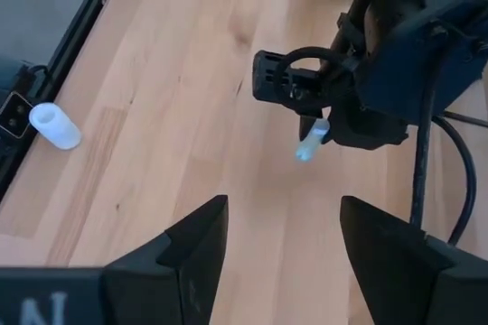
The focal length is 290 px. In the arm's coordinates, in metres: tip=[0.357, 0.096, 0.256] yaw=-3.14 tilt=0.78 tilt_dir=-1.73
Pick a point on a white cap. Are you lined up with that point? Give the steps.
White cap: at (51, 121)
Where the gripper would land if lowered vertically: (230, 262)
Error right in the picture ≈ -0.210 m
Error up in the picture ≈ 0.139 m
Picture right, in the arm's axes = (cos(yaw), sin(yaw)) = (cos(-3.14), sin(-3.14)) = (-1.000, -0.002)
Picture up, in the arm's axes = (-sin(yaw), cos(yaw)) = (0.002, -1.000)
Move = error right × picture right + error up × picture up = -0.210 × (-1.000, -0.002) + 0.139 × (0.002, -1.000) = (0.210, -0.139) m
Target = tip + move = (0.357, 0.096) + (0.210, -0.139) = (0.567, -0.043) m
Length of the move = √(0.210² + (-0.139)²) = 0.252 m
Lined up (within 0.02 m)? 0.252 ≥ 0.02, so no
